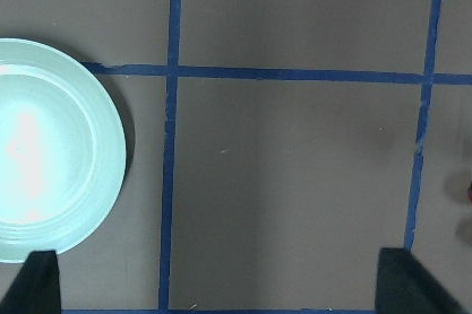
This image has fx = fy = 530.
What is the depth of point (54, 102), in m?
0.466
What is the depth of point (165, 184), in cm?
49.1
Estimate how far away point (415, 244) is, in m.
0.518
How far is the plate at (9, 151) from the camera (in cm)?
46.6
